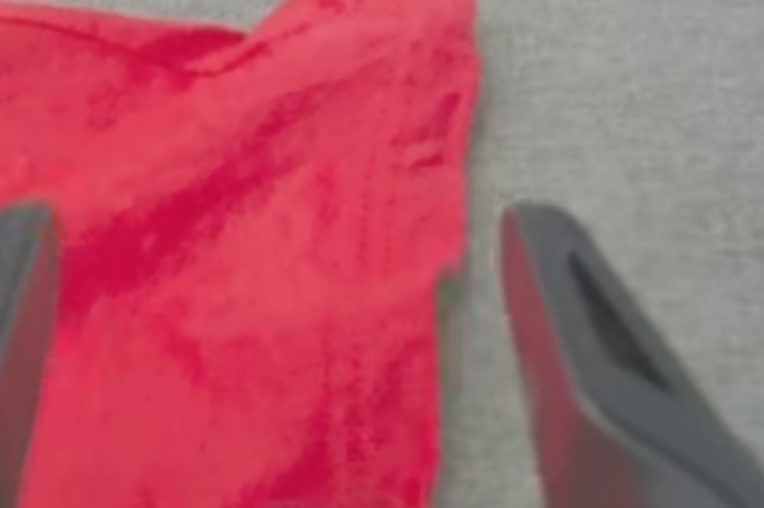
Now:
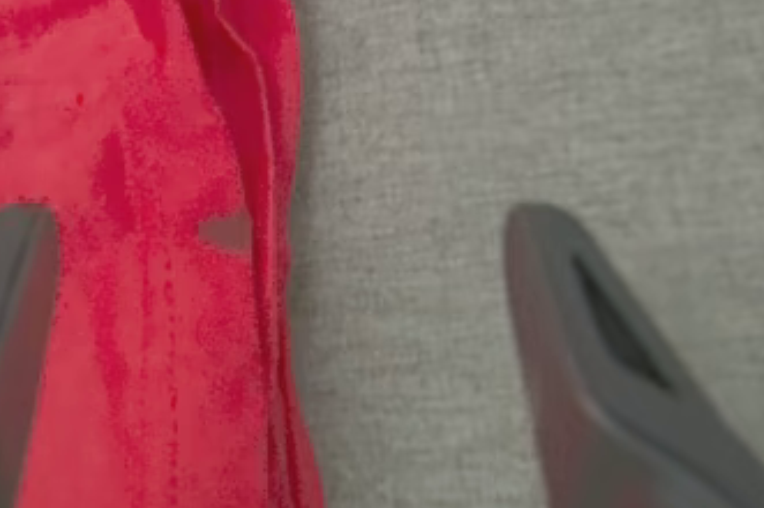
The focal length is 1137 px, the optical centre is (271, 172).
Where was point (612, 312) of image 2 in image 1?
on the gripper
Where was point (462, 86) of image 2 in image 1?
out of view
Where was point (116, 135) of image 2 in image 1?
out of view
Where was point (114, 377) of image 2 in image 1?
out of view
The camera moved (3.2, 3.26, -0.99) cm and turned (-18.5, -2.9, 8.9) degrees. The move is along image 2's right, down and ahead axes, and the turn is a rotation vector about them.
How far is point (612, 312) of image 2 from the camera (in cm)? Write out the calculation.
In image 1: it moves with the camera, so can't triangulate
Estimated depth: about 9.2 cm
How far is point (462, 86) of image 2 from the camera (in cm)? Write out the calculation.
In image 1: out of view, so can't triangulate
Estimated depth: about 16.8 cm
